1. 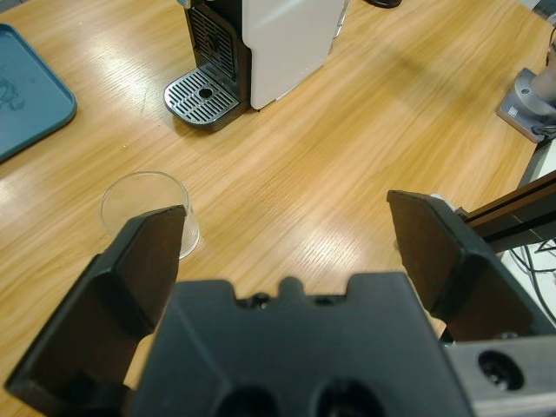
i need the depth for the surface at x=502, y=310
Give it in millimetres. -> The depth is 64 mm.
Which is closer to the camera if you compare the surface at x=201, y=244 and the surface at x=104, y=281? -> The surface at x=104, y=281 is in front.
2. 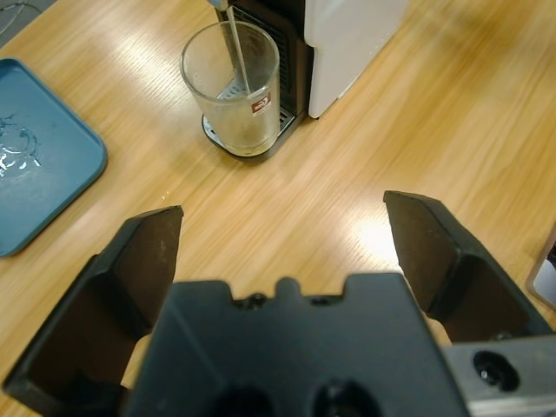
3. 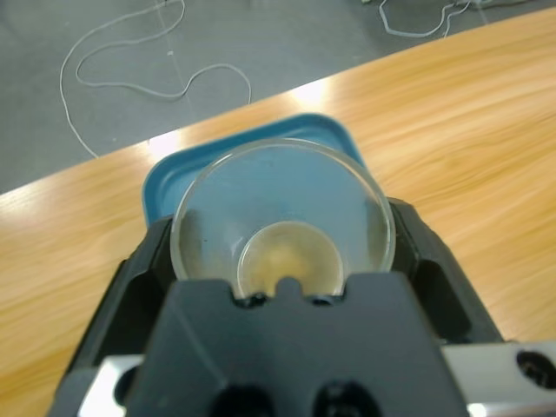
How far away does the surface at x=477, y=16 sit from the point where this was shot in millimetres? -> That's 1267 mm.
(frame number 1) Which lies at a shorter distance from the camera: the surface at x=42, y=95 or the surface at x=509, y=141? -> It looks like the surface at x=42, y=95 is nearer.
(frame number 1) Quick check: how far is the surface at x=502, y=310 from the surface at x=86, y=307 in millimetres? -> It's about 106 mm.
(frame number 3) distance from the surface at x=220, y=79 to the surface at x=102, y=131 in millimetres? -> Straight line: 594 mm.
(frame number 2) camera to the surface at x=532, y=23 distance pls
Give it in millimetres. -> 329 mm from the camera.
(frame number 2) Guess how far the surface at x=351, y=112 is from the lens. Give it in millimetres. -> About 300 mm.
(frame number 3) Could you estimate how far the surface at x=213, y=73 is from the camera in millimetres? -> Its depth is about 1246 mm.
